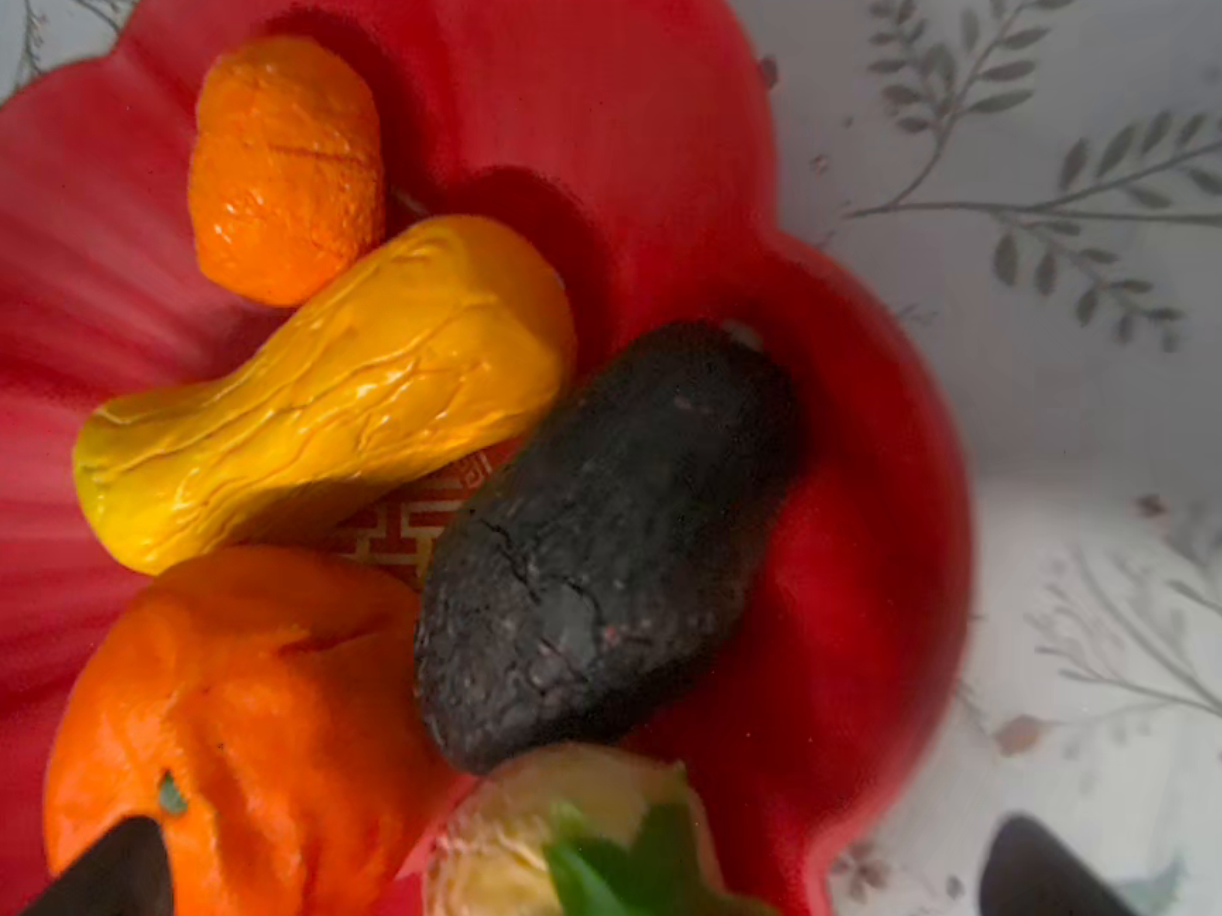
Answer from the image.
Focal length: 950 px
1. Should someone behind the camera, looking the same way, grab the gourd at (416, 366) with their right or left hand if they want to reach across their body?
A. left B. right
B. right
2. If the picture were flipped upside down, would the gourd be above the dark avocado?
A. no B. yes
A. no
